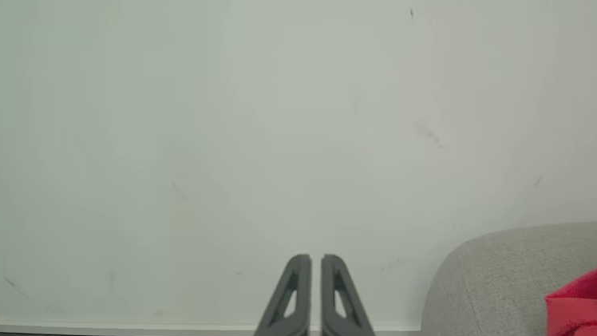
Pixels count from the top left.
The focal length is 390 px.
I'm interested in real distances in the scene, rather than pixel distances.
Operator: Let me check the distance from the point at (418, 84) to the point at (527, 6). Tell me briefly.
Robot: It comes to 16.0 cm.
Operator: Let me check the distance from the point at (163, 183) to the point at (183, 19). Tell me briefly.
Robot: It comes to 26.7 cm.
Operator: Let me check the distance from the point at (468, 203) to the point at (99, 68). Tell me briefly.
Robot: It comes to 62.2 cm.
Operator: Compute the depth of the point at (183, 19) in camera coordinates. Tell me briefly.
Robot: Its depth is about 61.5 cm.
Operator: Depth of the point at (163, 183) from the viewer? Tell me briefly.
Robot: 70.4 cm, roughly.
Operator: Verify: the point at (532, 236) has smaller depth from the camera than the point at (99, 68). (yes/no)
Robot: Yes
